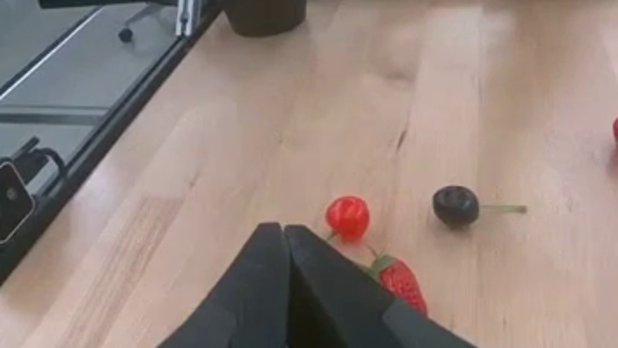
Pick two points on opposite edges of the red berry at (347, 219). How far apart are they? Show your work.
Actual size ≈ 2.5 cm
Edges: (347, 197), (347, 240)
Apparent size = 240 - 197 = 43 px
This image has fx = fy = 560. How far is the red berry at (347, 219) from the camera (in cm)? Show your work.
Distance from the camera = focal length · actual size / apparent size = 560 · 2.5 / 43 = 32.6 cm
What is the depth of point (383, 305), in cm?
7.0
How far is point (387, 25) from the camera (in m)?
0.565
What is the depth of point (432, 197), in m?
0.328
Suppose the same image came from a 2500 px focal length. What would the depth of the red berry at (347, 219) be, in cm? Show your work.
Distance from the camera = focal length · actual size / apparent size = 2500 · 2.5 / 43 = 145.3 cm
